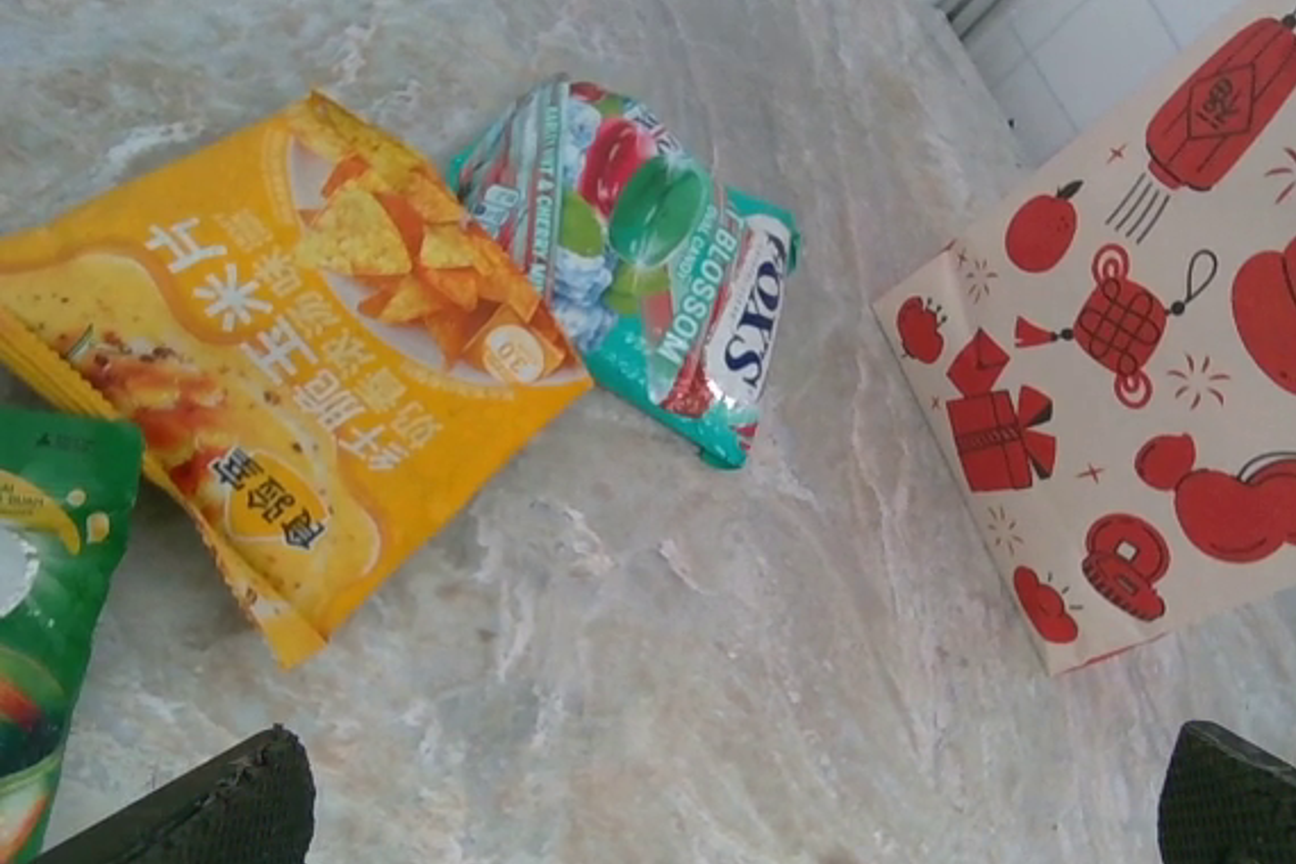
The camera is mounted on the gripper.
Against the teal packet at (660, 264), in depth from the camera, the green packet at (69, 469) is closer.
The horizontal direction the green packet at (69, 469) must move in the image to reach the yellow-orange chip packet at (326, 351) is right.
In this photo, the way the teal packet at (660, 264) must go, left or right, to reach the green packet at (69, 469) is left.
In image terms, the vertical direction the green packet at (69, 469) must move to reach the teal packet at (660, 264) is up.
